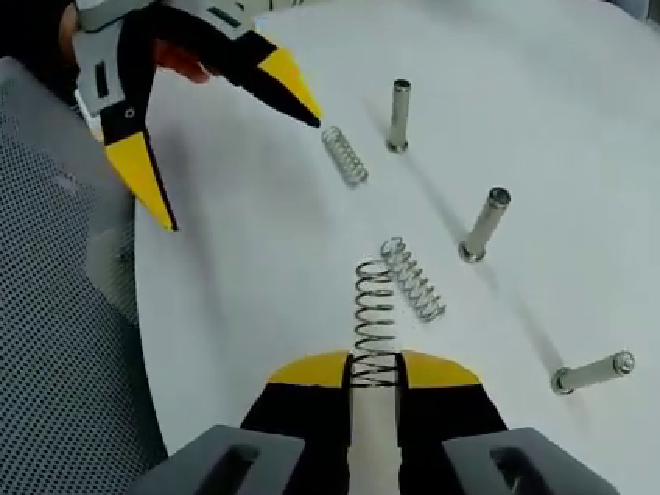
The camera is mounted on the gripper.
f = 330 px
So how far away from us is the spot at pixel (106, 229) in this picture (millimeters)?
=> Roughly 227 millimeters
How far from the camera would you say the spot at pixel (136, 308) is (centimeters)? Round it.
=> Roughly 22 centimeters
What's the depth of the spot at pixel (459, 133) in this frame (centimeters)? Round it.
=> Roughly 24 centimeters
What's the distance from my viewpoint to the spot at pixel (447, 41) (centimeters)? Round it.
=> Roughly 33 centimeters
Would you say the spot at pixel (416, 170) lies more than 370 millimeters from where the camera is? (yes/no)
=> No
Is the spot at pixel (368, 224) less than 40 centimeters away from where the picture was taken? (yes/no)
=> Yes
